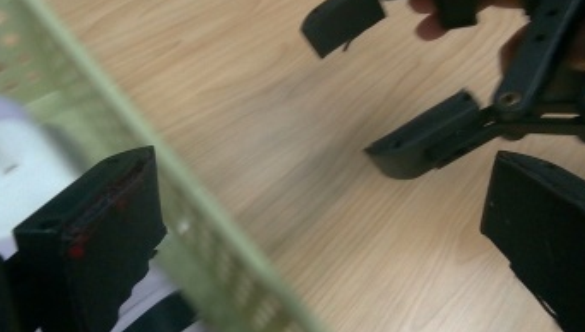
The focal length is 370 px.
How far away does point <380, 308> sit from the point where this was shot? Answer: Depth: 0.233 meters.
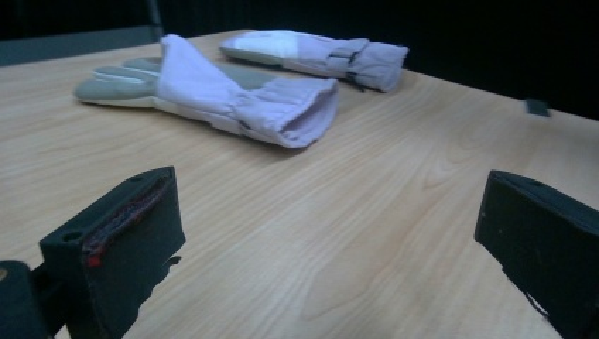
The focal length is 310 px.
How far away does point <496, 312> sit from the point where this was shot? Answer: Depth: 0.141 meters.
